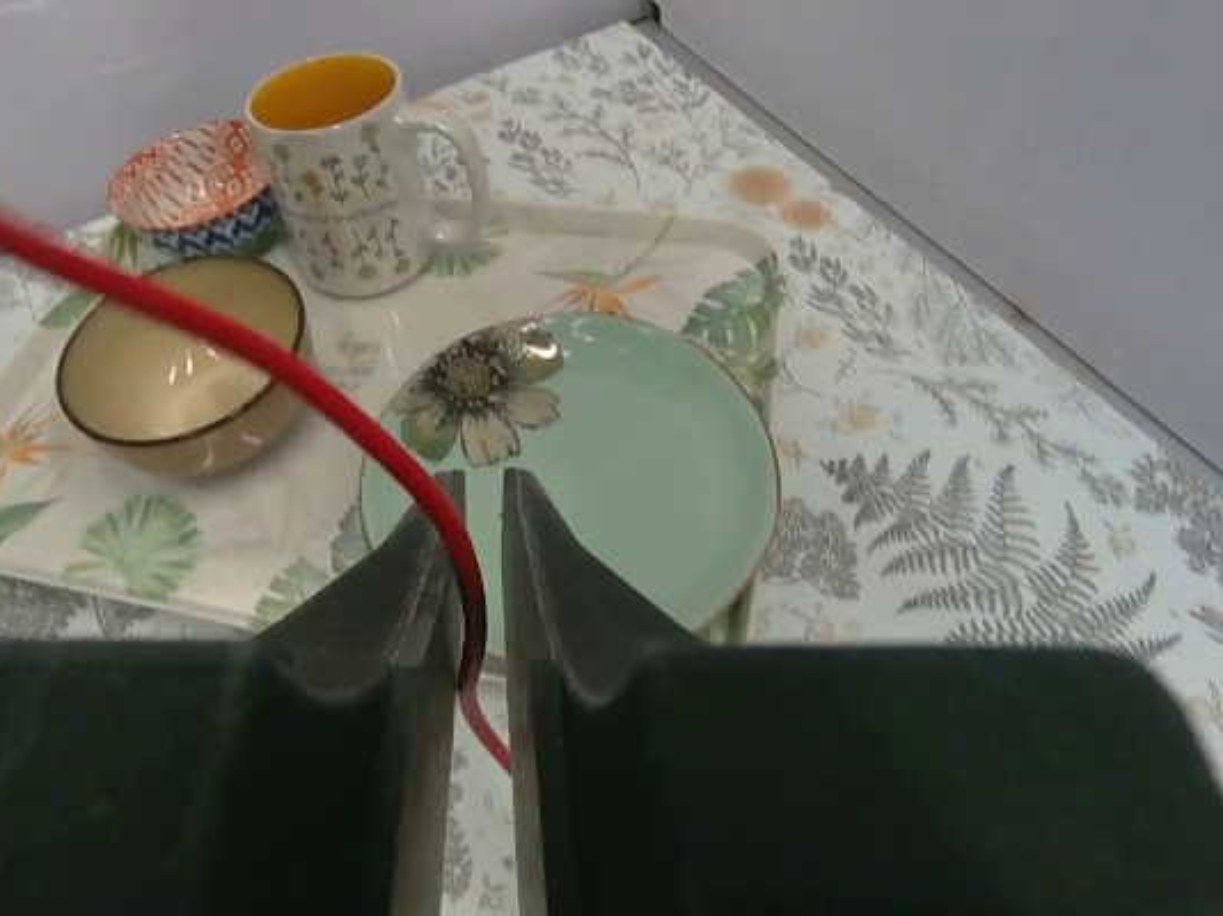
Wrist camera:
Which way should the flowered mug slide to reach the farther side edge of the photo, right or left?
right

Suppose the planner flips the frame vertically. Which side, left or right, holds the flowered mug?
left

